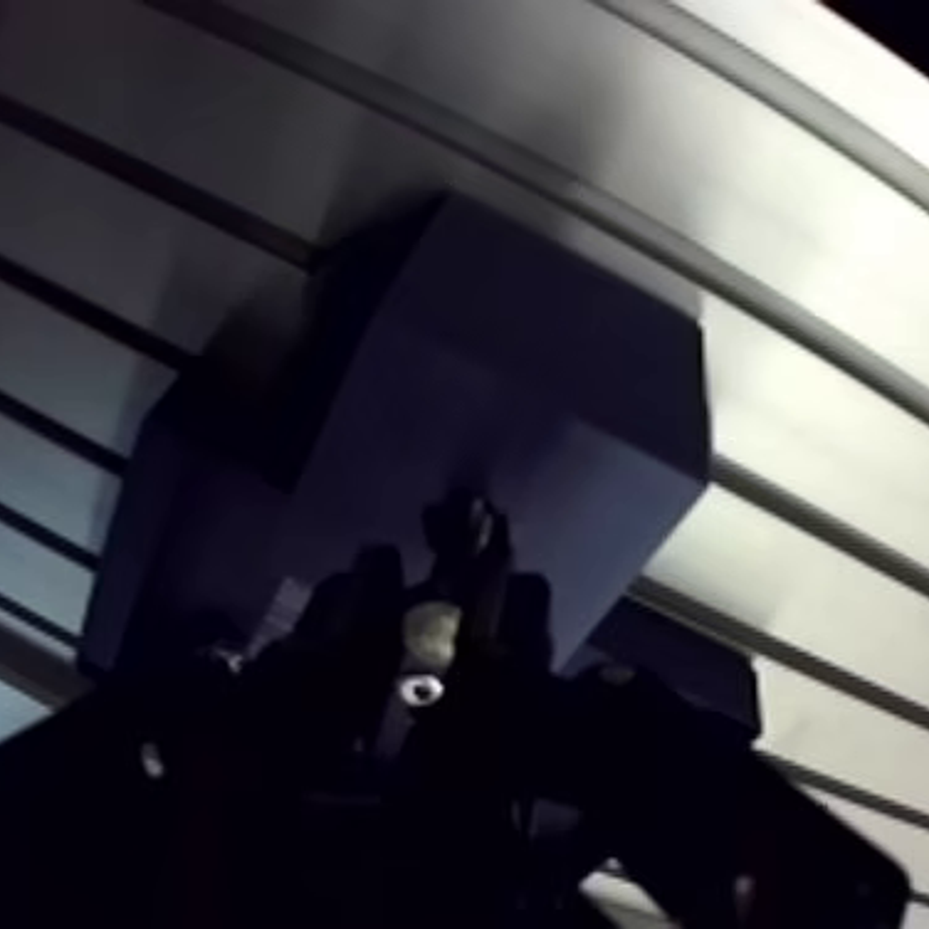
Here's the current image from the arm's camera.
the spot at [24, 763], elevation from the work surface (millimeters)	170
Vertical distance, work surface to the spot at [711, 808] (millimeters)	165
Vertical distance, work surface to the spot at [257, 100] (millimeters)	0
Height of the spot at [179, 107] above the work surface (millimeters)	0
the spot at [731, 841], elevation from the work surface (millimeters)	170
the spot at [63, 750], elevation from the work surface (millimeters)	165
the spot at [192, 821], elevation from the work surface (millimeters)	179
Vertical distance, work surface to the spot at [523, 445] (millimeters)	73
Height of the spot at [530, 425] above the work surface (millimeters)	73
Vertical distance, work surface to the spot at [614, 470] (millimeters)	73
